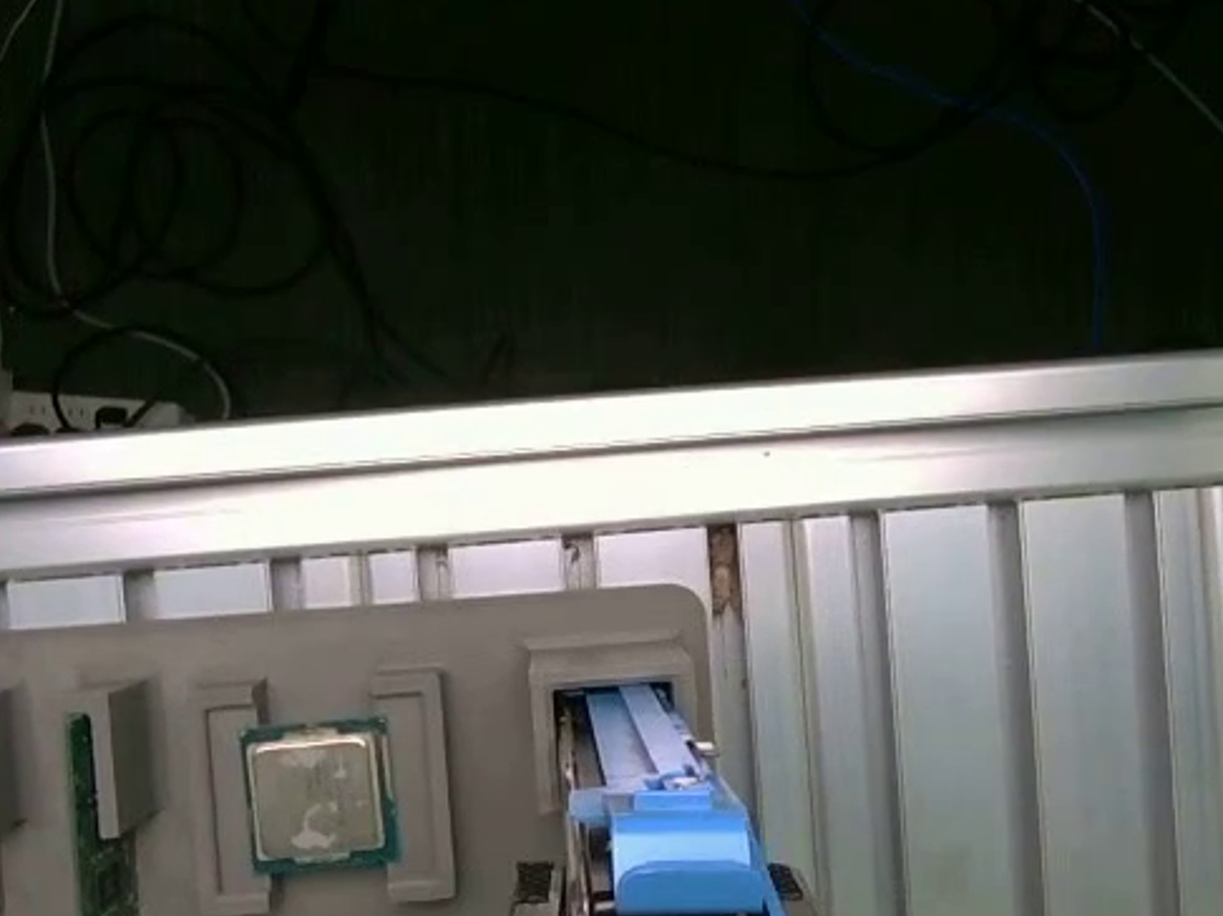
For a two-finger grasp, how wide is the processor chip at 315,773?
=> 3.5 cm
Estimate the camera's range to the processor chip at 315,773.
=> 25.1 cm
